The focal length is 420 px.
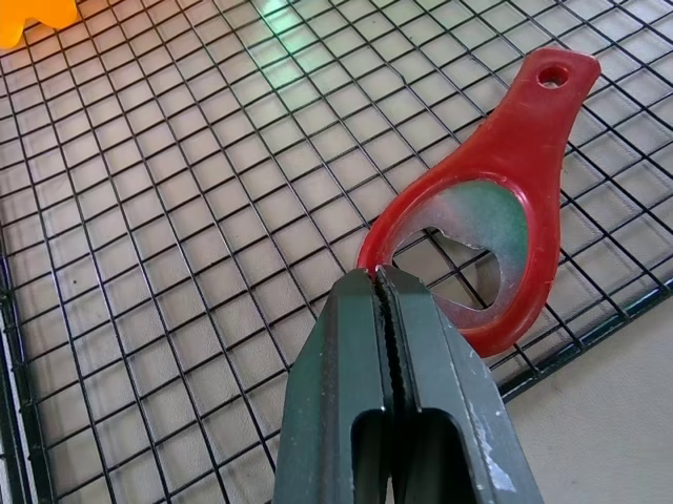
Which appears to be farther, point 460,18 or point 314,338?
point 460,18

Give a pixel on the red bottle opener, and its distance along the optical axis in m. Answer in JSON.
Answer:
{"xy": [495, 189], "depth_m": 0.132}

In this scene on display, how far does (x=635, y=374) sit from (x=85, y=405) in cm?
15.8

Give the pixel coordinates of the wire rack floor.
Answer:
[158,264]

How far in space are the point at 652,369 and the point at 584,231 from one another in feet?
0.137

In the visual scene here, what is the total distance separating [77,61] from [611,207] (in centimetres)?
22.4

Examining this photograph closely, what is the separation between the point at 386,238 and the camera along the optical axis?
146mm

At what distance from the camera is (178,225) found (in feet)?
0.470

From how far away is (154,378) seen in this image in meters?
0.124

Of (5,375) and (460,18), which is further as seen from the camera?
(460,18)

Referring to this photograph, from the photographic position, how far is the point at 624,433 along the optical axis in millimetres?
106

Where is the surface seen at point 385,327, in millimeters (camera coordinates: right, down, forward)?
(8, 12, 68)

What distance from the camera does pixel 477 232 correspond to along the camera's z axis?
14.4 centimetres

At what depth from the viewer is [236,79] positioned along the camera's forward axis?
166 millimetres

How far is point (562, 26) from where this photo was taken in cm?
16.1

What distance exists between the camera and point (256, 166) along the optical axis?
5.85 inches

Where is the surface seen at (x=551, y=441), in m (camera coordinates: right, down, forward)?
(0.056, 0.050, 0.107)

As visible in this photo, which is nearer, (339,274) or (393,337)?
(393,337)

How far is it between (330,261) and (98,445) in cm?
8.7
